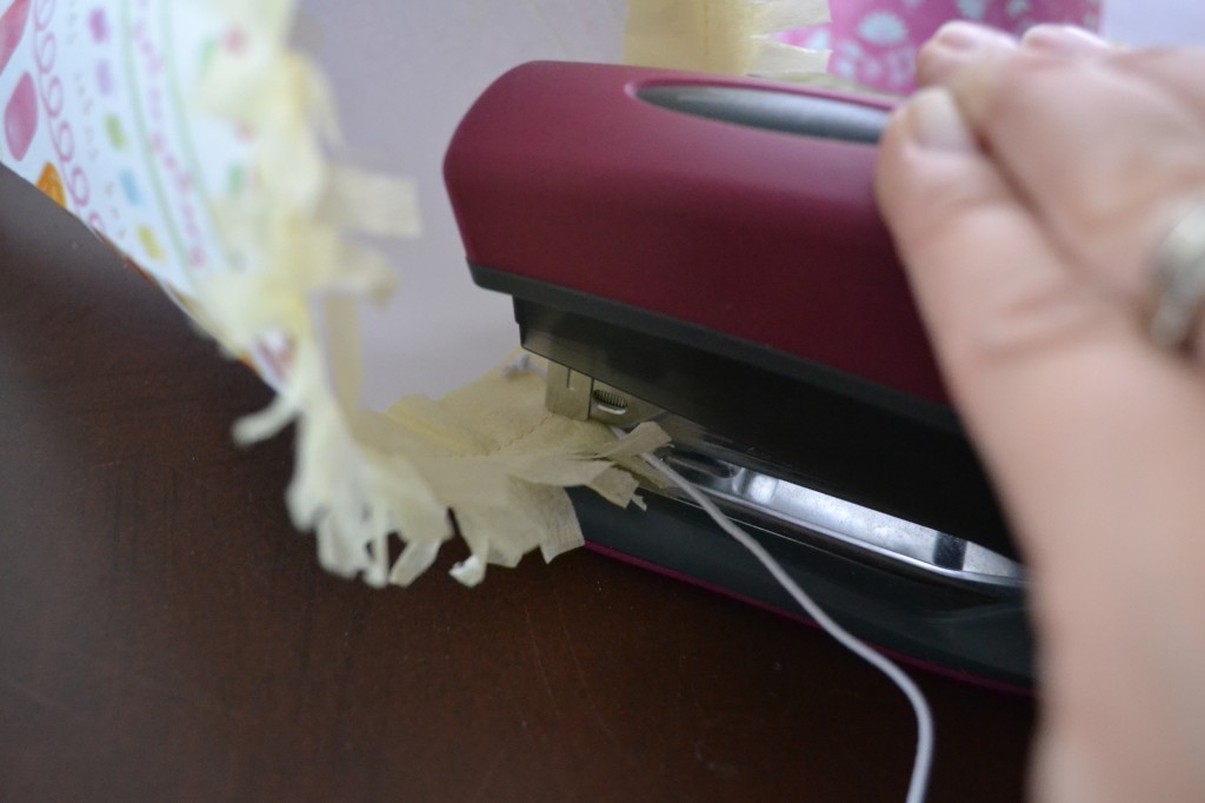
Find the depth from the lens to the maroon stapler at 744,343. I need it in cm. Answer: around 17.1 centimetres
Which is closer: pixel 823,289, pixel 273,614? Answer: pixel 823,289
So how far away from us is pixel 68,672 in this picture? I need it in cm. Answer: around 19.7 centimetres
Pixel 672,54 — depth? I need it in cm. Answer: around 23.1 centimetres
